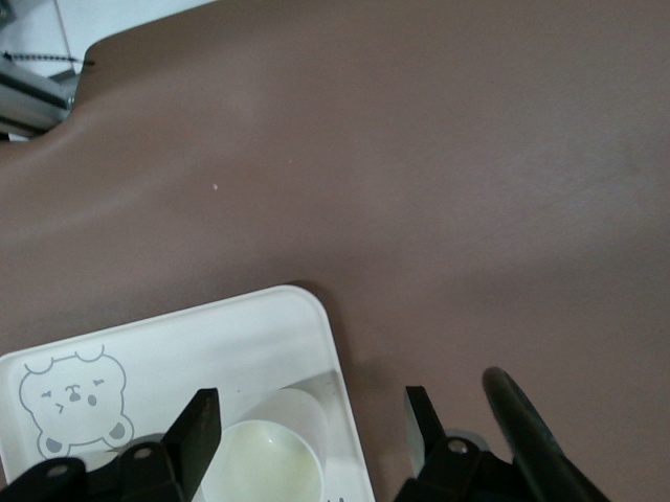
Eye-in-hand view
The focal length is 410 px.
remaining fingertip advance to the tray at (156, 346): 16.4 cm
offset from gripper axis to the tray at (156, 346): 13.6 cm to the left, then 3.6 cm down
